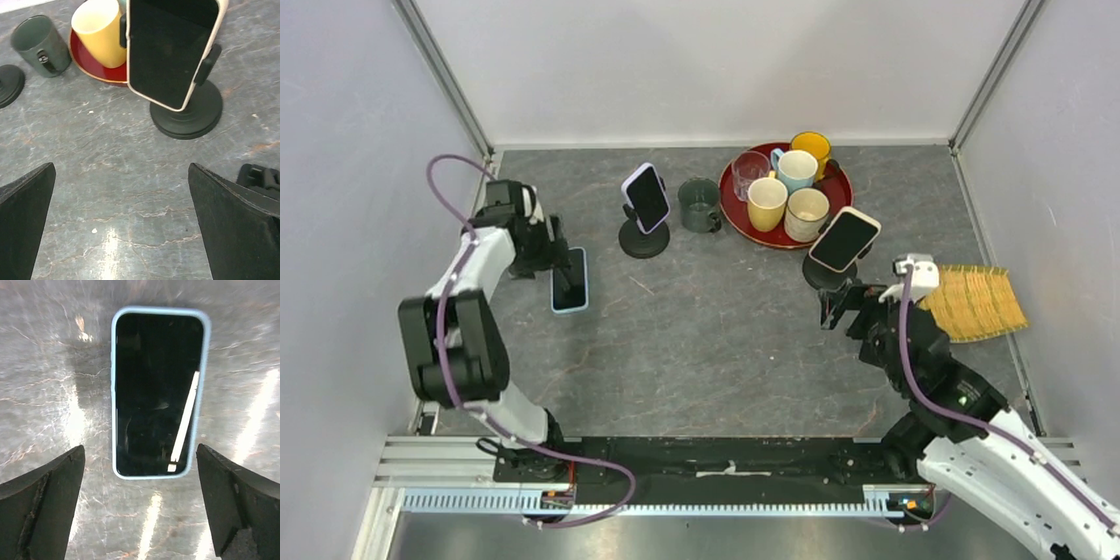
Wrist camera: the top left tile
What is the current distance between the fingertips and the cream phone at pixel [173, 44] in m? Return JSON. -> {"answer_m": 0.119}
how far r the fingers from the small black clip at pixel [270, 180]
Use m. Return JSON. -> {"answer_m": 0.180}
